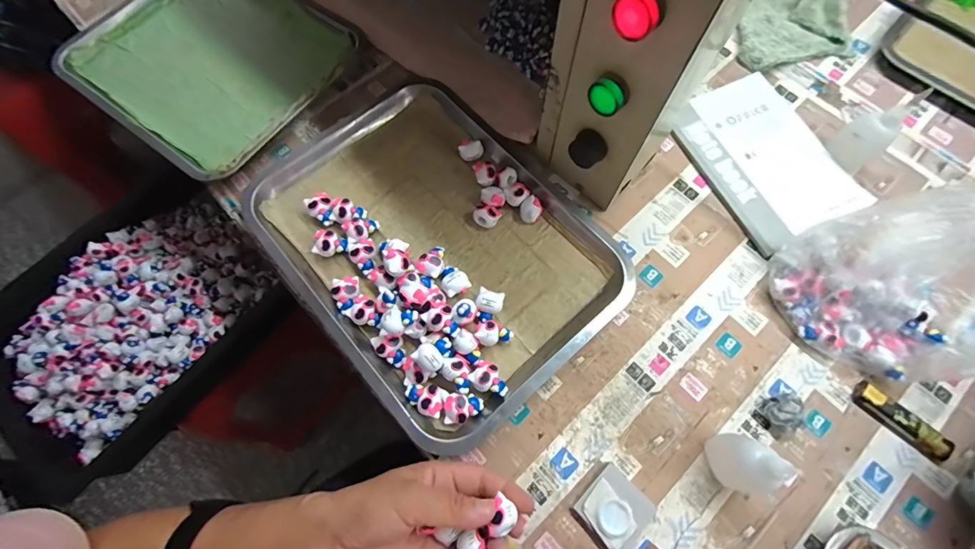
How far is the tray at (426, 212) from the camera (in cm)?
41.6
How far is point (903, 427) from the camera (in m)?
0.358
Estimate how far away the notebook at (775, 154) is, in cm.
46.0
